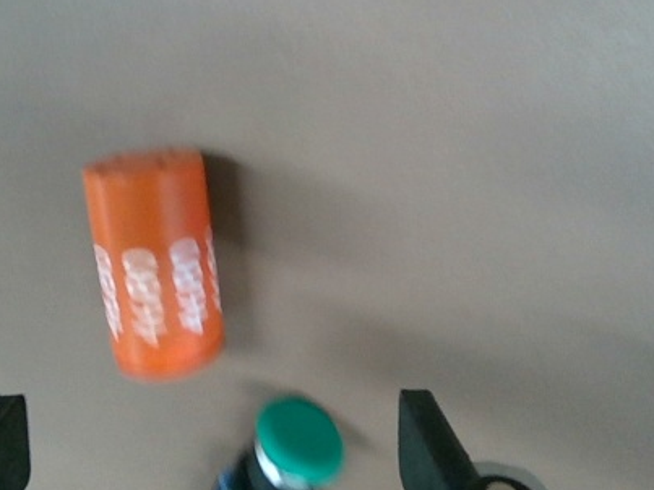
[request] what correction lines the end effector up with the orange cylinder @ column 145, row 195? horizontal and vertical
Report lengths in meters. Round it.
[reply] left: 0.03, then up: 0.05
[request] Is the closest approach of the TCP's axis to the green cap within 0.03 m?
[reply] no
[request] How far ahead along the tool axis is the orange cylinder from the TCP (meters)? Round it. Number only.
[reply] 0.06
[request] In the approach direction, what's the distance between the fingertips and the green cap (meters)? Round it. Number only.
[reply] 0.09
